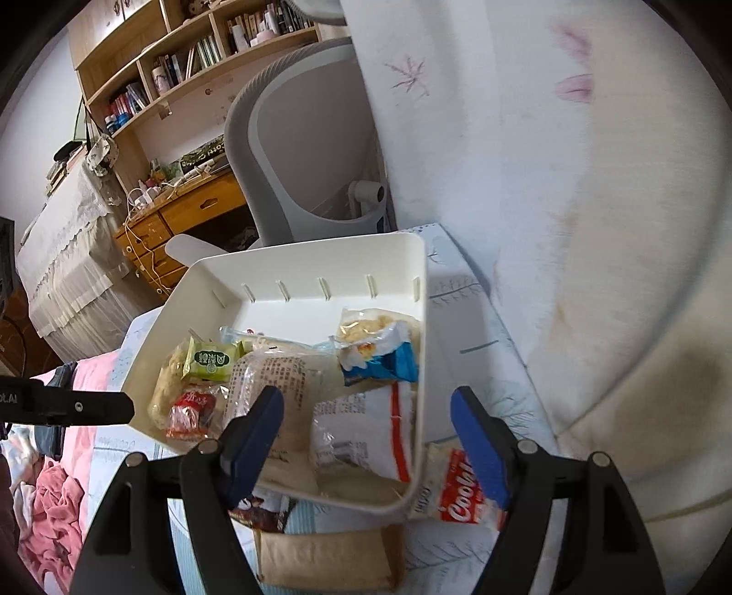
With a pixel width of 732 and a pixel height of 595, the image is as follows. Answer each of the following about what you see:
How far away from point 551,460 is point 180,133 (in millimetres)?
1788

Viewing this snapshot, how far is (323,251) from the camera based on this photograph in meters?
0.302

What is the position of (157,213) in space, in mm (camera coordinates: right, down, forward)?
(-887, -426, 875)

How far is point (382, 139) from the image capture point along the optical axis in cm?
36.6

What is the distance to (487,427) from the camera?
0.084 m

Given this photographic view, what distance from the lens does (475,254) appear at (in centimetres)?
35.8

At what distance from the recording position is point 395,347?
0.212 m

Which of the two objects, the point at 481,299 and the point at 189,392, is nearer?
the point at 189,392

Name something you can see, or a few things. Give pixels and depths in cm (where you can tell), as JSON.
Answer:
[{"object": "red-lettered packet", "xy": [458, 494], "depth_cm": 17.3}, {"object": "white bin", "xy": [419, 298]}, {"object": "brown kraft packet", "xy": [320, 559]}]

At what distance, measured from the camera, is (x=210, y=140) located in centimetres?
112.3

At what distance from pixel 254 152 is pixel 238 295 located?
0.666 ft

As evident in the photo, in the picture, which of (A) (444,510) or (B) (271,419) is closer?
(B) (271,419)

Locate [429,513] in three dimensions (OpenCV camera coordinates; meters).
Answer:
(0.046, 0.150, 0.169)

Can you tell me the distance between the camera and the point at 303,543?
0.165m

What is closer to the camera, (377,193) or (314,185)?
(314,185)

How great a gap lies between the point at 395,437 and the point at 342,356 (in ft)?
0.275

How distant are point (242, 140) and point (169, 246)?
36.5 cm

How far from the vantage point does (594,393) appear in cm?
12.8
